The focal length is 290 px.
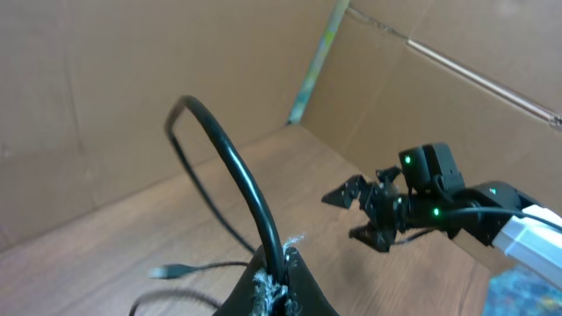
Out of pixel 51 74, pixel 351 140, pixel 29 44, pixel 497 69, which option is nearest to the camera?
pixel 29 44

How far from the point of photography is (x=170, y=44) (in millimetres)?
528

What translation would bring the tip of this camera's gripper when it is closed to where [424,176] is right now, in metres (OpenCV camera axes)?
(0.211, -0.007, 0.323)

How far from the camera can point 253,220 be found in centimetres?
74.1

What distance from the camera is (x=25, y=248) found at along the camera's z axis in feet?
1.781

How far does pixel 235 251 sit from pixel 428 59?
0.711 m

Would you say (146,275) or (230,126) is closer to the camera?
(146,275)

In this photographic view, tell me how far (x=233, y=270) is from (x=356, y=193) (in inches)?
13.14

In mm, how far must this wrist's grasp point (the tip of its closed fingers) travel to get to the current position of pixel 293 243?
658

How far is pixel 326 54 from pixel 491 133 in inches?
21.29

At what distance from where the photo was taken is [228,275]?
619 millimetres

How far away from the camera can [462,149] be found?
0.797m

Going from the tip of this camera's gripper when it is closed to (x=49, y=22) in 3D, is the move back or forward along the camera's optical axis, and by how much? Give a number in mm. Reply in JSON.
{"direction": "forward", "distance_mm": 280}

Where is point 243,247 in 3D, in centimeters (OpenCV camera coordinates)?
(-9.1, 21.2, 67.6)

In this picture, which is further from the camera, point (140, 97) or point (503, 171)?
point (503, 171)

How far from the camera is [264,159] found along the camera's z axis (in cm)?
93.0

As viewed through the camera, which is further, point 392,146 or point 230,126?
point 392,146

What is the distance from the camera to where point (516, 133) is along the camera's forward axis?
2.304 ft

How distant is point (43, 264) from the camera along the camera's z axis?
1.746 feet

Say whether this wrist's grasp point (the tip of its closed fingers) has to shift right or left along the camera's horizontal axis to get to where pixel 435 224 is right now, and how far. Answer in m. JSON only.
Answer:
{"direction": "right", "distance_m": 0.221}

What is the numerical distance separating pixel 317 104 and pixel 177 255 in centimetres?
70.7

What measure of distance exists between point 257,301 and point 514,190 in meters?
0.443

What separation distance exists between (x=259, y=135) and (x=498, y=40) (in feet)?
2.303

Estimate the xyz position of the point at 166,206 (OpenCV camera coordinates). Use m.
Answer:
(-0.284, 0.119, 0.699)

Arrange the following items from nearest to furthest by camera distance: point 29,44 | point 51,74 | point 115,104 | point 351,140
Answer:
point 29,44 < point 51,74 < point 115,104 < point 351,140

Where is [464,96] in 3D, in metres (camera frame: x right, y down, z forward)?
(0.483, -0.165, 0.746)

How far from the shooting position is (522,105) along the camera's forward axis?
678 mm
